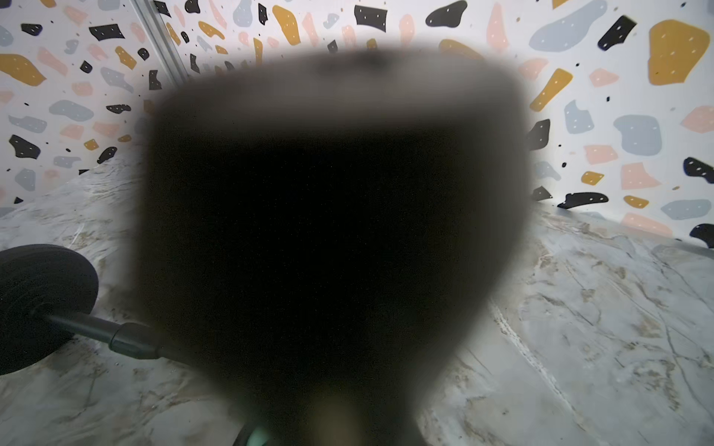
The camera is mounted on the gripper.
Calculate the distance from point (84, 311) to point (561, 407). (Unit: centimetres) No need to be exact. Format: JSON -> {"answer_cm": 50}
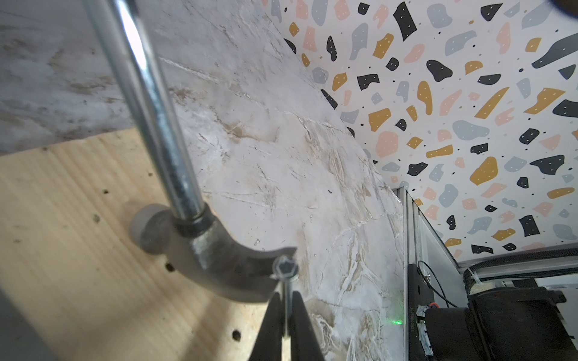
Calculate the distance from point (310, 269) to point (93, 303). (Unit: centimetres) No need to be exact. Format: JSON -> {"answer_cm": 17}
